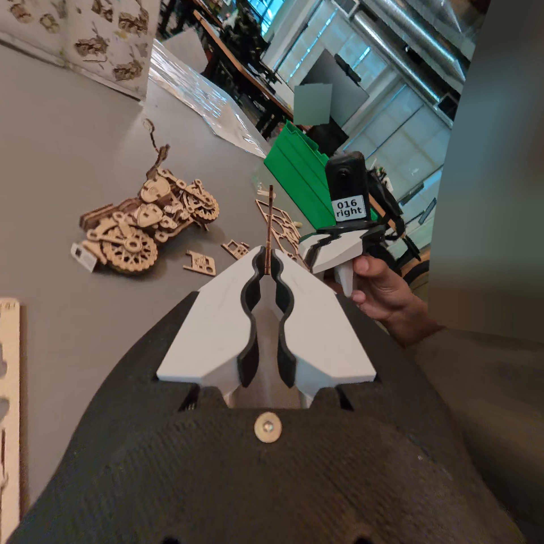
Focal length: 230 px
Q1. Depth of the wooden motorcycle model at pixel (147, 223) from the viewer? Roughly is fine.
A1. 163 mm

Q2. Does point (201, 308) appear closer to the camera than the punched fret sheet at pixel (284, 226) in this picture? Yes or no?
A2. yes

Q3. Less than 300 mm from the camera: is that where point (171, 70) is? Yes or no?
A3. no

Q4. What's the spatial distance between the grey worktop at pixel (73, 153) and the punched fret sheet at pixel (284, 226)? Roughly is fine.
A4. 289 mm

